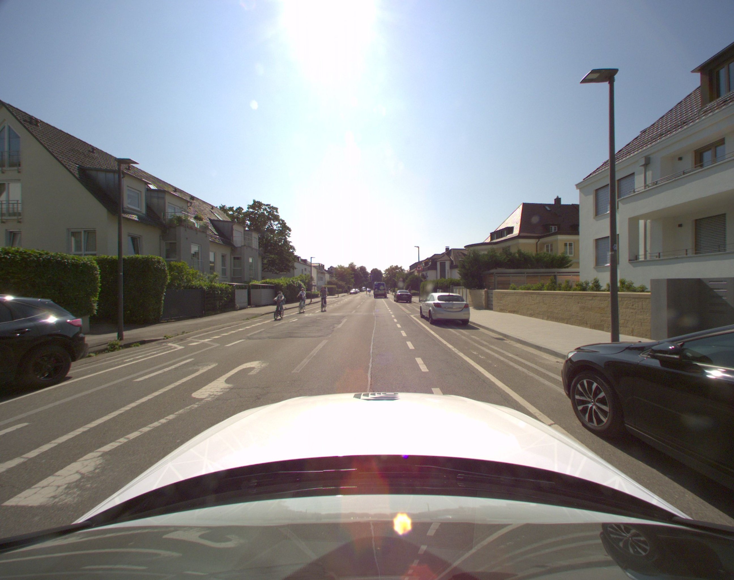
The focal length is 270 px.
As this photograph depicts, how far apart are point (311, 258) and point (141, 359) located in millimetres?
30634

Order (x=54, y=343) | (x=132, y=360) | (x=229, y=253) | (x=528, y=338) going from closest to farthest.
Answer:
(x=54, y=343)
(x=132, y=360)
(x=528, y=338)
(x=229, y=253)

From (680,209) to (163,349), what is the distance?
19.7 metres

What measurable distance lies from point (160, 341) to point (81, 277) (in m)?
3.62

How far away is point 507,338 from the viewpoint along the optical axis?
8969 millimetres

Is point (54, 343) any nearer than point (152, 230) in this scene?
Yes

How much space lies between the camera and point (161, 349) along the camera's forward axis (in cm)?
771

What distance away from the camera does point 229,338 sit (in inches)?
365

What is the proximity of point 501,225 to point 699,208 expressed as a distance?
27.1m

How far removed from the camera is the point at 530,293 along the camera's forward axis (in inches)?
517

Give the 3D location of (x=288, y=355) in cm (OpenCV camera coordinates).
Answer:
(-192, 152, 632)

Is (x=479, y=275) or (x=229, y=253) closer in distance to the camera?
(x=479, y=275)

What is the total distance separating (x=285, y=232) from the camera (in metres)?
43.9

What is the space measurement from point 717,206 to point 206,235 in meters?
30.1

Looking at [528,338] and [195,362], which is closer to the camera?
[195,362]

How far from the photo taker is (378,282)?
45468 millimetres

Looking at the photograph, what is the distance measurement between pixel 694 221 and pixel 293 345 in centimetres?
1735

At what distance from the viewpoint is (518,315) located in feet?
45.0

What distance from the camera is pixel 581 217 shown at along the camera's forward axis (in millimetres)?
17645

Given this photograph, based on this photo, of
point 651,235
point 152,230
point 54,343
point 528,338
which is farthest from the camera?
point 152,230

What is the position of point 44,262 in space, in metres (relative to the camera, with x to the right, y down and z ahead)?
(-10.27, -0.79, 8.61)

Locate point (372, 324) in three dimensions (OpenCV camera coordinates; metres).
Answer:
(0.03, 1.51, 11.66)

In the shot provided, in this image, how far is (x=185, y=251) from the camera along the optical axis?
2034 centimetres
